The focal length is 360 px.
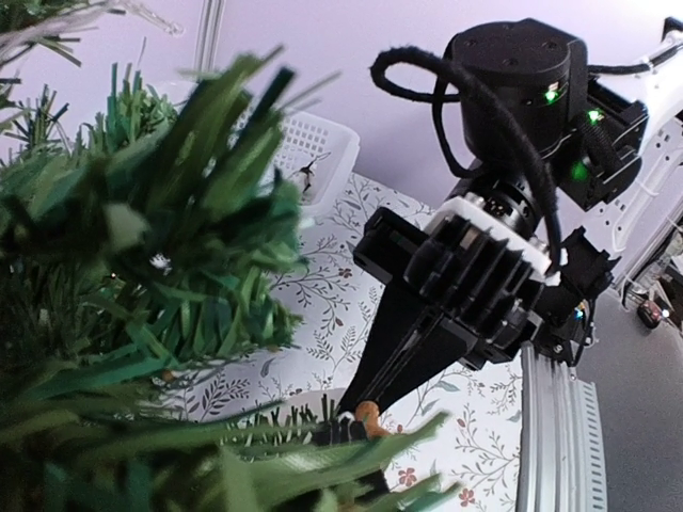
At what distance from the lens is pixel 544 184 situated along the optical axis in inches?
3.61

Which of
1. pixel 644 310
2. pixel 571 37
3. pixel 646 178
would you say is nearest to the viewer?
pixel 571 37

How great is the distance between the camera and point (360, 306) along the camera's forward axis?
0.413m

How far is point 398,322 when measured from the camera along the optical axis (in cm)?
15.9

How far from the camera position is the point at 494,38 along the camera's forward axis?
15.1cm

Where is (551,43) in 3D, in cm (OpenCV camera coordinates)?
(10.5, -10.3, 13.9)

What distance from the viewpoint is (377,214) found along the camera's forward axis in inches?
6.89

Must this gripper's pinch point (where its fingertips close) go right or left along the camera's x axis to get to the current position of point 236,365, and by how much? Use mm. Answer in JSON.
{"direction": "left", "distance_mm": 93}

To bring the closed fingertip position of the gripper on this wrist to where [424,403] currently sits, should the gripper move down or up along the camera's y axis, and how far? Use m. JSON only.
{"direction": "down", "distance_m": 0.101}

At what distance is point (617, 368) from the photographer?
0.448 metres

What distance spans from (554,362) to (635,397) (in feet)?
0.611

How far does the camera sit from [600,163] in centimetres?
17.8

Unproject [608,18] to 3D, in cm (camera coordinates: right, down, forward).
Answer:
(46.1, -39.6, 41.1)

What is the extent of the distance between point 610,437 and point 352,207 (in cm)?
51.2

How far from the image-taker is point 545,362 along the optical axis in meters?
0.423

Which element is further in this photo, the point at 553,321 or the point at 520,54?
the point at 553,321

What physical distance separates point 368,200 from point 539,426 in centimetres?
42.6

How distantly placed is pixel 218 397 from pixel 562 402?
404 mm

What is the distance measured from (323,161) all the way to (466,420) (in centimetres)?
41.0

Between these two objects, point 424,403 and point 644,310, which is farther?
point 644,310

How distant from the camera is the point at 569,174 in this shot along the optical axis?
194mm

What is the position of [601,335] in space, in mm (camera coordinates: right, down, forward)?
(451, 145, 501)

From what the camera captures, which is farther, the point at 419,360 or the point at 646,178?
the point at 646,178

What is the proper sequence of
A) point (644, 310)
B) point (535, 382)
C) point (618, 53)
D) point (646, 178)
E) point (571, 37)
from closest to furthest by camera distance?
point (571, 37) < point (646, 178) < point (535, 382) < point (618, 53) < point (644, 310)

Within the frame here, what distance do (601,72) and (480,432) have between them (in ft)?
1.150

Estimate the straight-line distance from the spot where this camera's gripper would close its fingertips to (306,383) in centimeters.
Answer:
24.0

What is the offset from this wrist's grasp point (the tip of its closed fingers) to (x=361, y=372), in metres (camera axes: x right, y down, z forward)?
(0.010, 0.004, 0.067)
